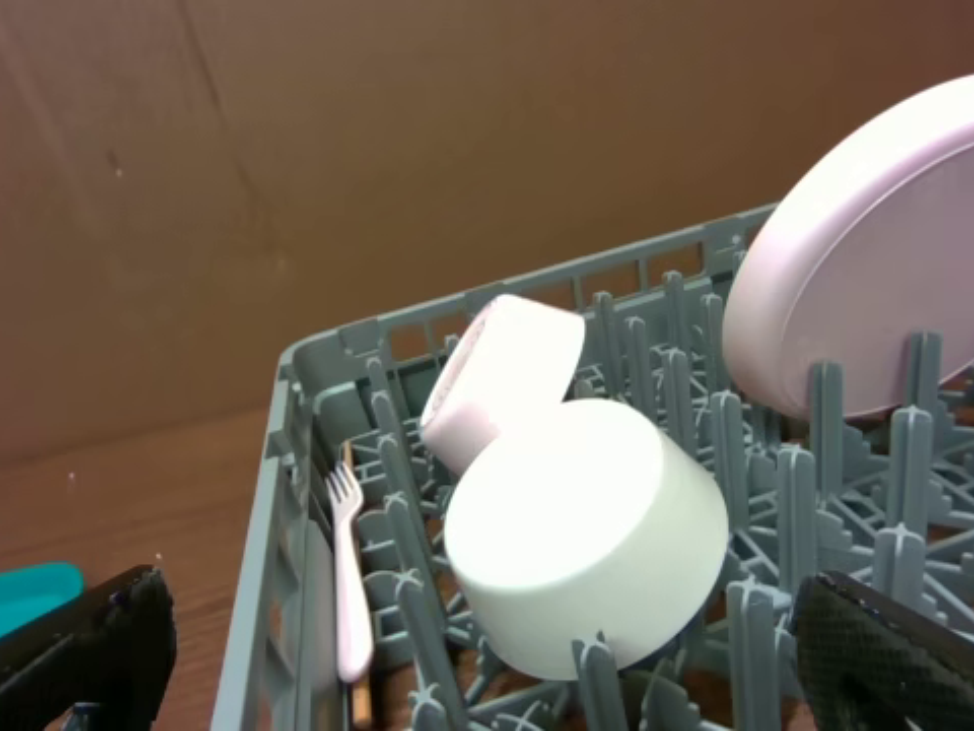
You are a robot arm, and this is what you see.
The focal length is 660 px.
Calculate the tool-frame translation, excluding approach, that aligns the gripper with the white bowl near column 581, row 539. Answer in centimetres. right by 3.4 centimetres, down by 8.4 centimetres
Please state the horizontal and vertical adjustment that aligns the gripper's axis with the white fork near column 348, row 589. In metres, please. left by 0.067 metres, down by 0.163 metres
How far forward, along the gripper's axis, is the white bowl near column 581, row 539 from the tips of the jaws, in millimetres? 116 millimetres
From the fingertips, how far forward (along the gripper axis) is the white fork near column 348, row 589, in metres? 0.174 metres
